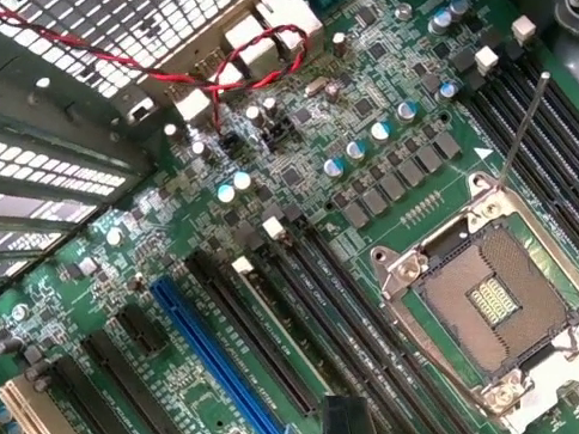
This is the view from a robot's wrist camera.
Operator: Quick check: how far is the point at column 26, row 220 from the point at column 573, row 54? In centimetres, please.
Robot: 24.1 cm
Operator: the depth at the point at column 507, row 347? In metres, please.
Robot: 0.205 m
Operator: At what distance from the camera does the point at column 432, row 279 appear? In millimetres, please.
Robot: 210 mm
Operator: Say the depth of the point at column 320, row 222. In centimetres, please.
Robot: 21.8 cm
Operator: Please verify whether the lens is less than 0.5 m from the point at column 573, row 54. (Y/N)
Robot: Y
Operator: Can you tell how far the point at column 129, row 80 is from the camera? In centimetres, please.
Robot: 18.7 cm
